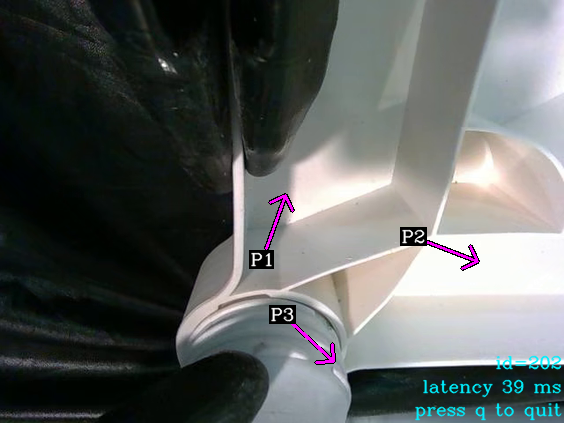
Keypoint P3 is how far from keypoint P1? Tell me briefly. About 6.4 cm, straight-line.
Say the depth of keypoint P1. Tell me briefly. About 14.4 cm from the camera.
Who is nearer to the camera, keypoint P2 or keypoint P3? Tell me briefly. It's keypoint P3.
